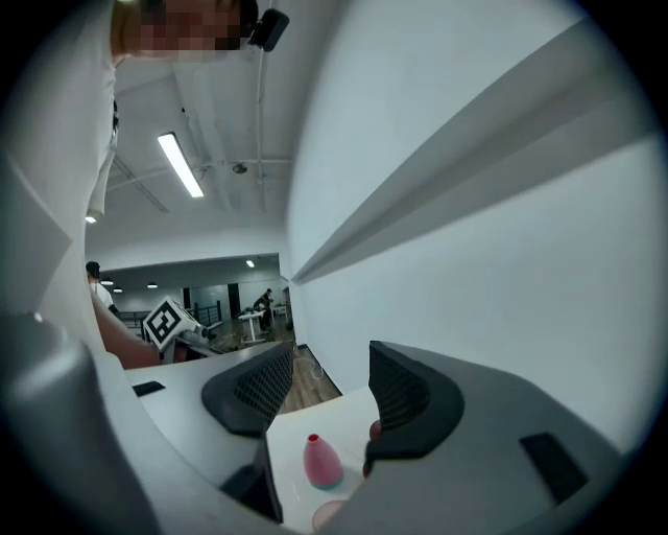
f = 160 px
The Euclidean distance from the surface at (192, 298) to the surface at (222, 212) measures 2982 mm.
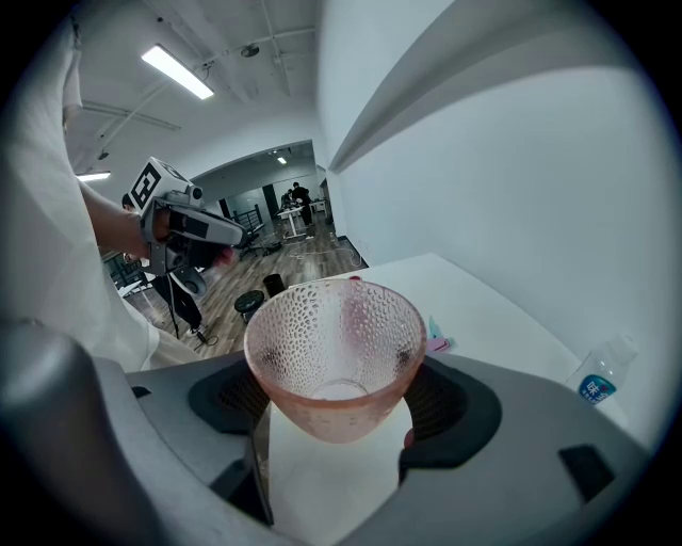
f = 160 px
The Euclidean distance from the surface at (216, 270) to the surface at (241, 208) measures 2118 mm.
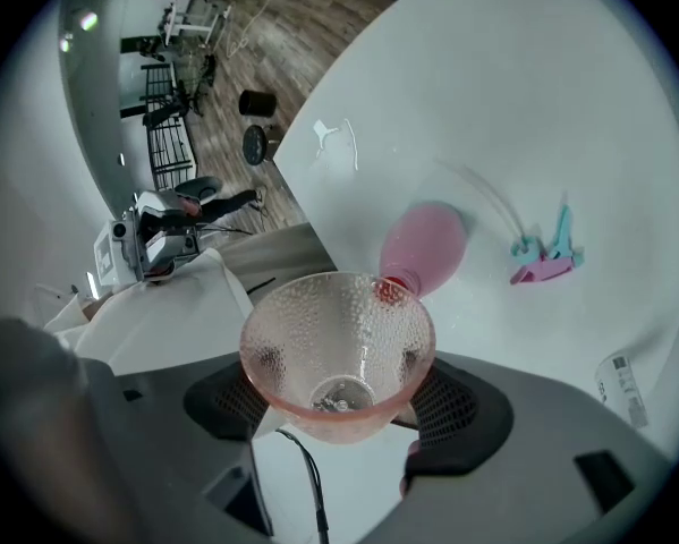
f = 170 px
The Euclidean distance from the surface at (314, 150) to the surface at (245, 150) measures 1530 mm.
